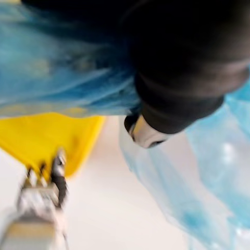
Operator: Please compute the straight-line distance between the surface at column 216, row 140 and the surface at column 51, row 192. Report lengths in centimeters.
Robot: Straight line: 29.8 cm.
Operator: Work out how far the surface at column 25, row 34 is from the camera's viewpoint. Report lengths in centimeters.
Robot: Roughly 6.7 cm from the viewpoint.
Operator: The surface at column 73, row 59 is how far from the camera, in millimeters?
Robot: 74 mm or so.
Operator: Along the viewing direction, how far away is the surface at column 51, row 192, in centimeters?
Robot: The depth is 24.5 cm.
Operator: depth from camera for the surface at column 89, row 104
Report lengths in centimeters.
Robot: The camera is 9.1 cm from the surface at column 89, row 104.
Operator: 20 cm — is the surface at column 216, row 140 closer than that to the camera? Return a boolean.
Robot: false
